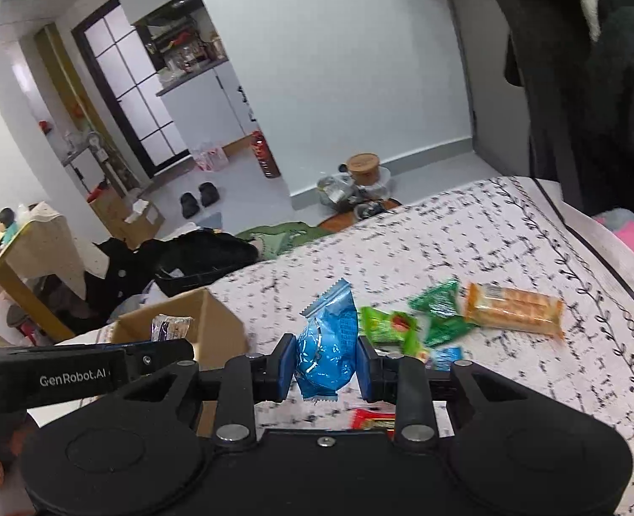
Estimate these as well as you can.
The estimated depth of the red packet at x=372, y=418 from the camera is 9.7 inches.
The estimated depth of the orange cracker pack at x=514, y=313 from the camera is 9.3 inches.
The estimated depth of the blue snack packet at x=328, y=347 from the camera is 5.1 inches.
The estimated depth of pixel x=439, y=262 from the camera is 13.5 inches.
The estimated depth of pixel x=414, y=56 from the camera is 41.9 inches.
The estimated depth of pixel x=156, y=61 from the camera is 85.1 inches.
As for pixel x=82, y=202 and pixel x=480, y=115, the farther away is pixel x=82, y=202.
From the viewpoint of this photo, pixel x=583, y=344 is 8.0 inches away.
